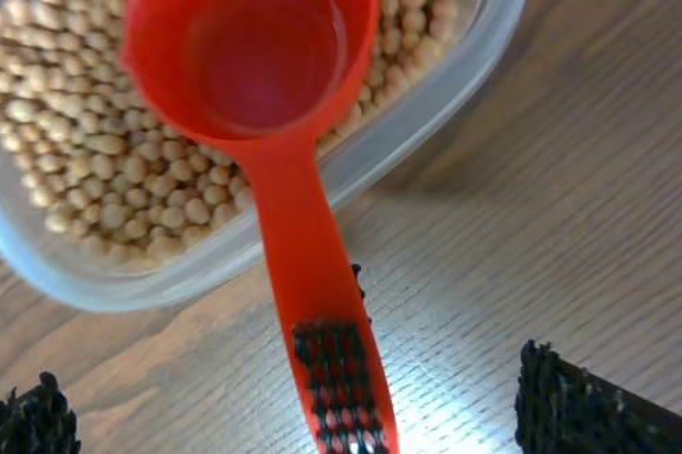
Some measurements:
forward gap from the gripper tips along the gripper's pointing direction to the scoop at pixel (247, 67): 6.9 centimeters
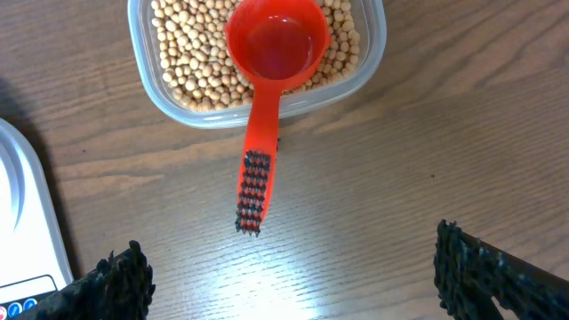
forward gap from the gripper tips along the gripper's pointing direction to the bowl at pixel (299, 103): 11.2 centimeters
